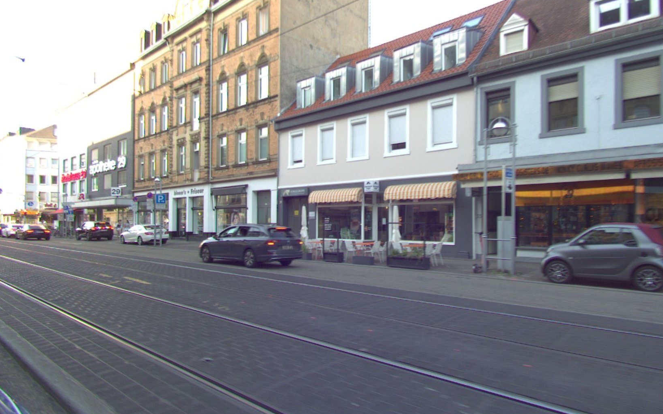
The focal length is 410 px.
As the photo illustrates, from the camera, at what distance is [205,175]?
29.8 meters

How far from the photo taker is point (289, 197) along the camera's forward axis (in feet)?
77.9

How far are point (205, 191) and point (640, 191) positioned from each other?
84.1 feet

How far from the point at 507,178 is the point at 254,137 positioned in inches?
670

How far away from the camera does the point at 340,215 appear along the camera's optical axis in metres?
24.2

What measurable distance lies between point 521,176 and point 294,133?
1384cm

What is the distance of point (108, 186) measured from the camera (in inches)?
1708

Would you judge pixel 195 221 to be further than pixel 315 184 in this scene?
Yes

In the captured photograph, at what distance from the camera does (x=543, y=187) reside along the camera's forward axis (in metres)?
14.4

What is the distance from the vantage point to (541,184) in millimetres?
12963

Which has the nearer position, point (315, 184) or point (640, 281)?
point (640, 281)

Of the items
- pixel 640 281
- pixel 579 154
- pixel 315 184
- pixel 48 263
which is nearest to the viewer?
pixel 640 281

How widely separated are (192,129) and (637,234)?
29.2 m

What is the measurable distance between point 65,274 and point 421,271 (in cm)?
1033

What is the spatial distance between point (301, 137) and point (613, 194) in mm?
15652

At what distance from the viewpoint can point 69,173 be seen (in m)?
52.9

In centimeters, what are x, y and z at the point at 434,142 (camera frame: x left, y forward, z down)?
(-452, 1768, -273)

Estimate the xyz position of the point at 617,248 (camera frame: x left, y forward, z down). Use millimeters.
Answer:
(-6778, 9432, 952)

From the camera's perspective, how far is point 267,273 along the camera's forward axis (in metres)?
12.5

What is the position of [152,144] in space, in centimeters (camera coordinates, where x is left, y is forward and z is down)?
(1597, 3655, -542)

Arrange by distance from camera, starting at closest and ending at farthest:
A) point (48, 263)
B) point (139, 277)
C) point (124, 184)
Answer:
point (139, 277) < point (48, 263) < point (124, 184)

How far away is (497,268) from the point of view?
13296mm

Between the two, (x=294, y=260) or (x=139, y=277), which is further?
(x=294, y=260)
